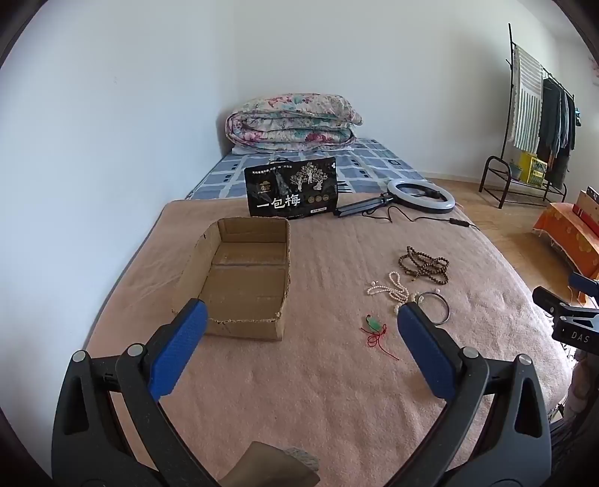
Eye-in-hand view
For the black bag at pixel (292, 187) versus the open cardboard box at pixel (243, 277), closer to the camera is the open cardboard box.
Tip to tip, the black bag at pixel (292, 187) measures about 237 millimeters.
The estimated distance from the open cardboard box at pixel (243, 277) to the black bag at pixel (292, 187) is 263 millimeters.
